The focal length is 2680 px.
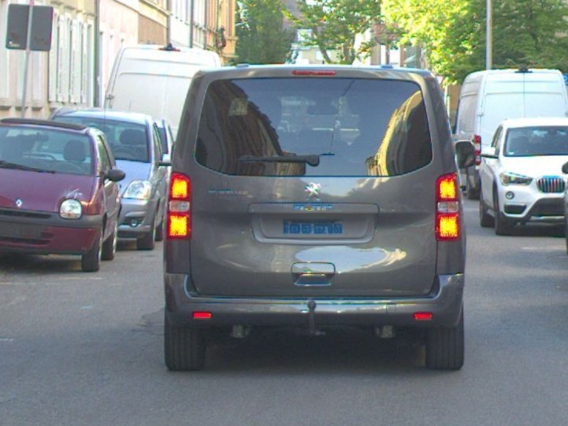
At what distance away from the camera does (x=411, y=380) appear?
16.3 meters

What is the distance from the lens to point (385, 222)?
1567 cm

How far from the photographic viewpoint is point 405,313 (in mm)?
15586

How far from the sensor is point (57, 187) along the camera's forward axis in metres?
26.5

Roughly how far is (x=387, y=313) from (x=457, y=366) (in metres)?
0.56

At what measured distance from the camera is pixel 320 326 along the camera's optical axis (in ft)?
51.2

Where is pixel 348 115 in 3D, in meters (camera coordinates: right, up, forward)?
(0.38, 0.57, 15.81)

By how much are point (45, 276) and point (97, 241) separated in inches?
24.1

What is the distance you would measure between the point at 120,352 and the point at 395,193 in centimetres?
335

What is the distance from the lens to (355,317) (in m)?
15.6

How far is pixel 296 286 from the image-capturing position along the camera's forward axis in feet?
51.5

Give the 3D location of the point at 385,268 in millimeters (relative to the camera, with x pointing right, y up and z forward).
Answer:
(591, -324, 15677)

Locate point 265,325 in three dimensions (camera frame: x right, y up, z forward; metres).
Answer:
(-0.10, -0.65, 15.54)

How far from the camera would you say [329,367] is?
55.9 ft

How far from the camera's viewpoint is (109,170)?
28.1 metres

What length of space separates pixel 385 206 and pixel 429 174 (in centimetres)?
32
